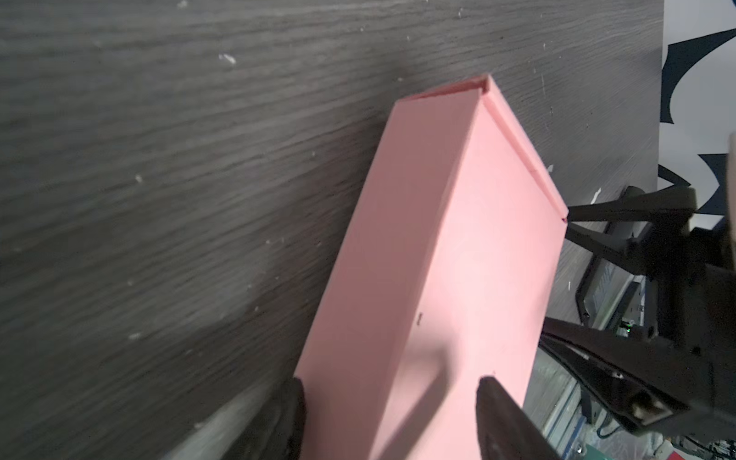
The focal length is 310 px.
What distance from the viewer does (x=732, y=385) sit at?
0.119 m

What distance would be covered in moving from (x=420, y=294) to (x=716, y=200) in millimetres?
673

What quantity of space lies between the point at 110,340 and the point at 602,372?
220 millimetres

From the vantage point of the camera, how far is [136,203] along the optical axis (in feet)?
0.279

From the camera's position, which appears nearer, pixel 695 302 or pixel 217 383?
pixel 217 383

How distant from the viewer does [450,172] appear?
93 millimetres

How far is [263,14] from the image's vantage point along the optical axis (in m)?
0.097

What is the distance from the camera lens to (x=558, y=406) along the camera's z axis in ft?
0.950

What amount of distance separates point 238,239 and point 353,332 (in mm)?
46

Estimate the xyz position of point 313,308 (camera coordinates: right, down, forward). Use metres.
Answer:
(-0.020, 0.028, 0.120)

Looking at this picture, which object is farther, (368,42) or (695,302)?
(695,302)

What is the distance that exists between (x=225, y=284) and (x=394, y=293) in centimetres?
5.3

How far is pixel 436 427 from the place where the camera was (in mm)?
100

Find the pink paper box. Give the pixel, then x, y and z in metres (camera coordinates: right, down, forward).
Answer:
(441, 244), at (0.022, 0.004, 0.091)

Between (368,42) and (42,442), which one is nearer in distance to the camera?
(42,442)

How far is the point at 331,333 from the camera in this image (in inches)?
4.09

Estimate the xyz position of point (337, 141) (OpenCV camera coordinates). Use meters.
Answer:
(-0.011, -0.032, 0.117)

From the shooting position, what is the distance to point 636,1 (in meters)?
0.313
